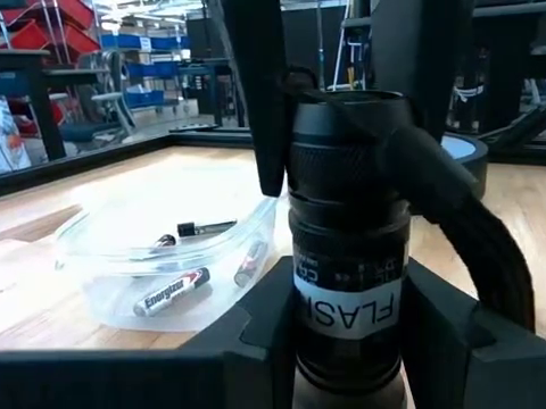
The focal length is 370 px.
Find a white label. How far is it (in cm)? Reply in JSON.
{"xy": [339, 307], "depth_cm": 7.4}
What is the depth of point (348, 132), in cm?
6.9
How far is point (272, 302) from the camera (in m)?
0.076
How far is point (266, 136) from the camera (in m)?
0.078
